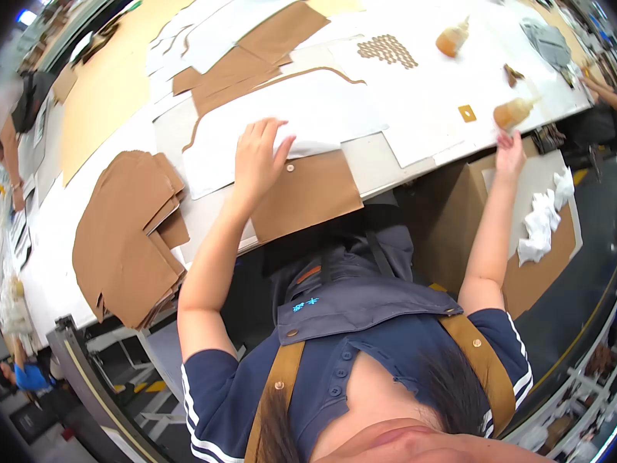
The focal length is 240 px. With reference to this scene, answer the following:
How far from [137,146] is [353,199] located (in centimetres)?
51.8

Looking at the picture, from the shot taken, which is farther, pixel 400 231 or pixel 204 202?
pixel 400 231

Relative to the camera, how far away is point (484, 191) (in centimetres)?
43.9

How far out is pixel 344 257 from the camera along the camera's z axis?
21.15 inches

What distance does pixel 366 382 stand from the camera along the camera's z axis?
0.638ft

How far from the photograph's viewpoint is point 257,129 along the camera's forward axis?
34.4cm

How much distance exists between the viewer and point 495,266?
33.6cm

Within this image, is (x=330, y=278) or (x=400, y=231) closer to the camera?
(x=330, y=278)

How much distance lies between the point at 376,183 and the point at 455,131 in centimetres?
23.0

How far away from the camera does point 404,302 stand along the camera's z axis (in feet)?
0.91

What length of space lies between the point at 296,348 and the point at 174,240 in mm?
345

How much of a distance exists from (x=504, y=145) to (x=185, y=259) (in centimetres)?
75.6

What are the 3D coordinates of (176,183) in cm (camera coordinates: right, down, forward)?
(-26.5, -9.5, 41.7)

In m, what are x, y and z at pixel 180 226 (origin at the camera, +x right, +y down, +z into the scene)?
(-0.262, -0.009, 0.435)

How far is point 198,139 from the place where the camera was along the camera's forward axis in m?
0.43

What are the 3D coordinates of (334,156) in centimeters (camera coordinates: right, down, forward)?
(4.7, -13.8, 41.9)

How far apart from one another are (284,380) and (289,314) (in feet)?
0.34

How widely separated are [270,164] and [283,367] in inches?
10.94

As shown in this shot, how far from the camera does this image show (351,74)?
0.41 meters

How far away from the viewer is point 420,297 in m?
0.29
